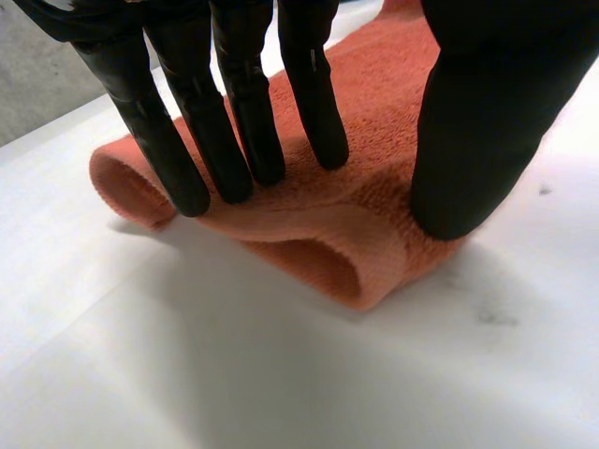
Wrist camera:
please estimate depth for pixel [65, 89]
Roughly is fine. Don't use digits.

fifty-nine centimetres

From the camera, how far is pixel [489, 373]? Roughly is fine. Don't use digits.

fourteen centimetres

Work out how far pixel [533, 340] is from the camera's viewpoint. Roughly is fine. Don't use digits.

fifteen centimetres

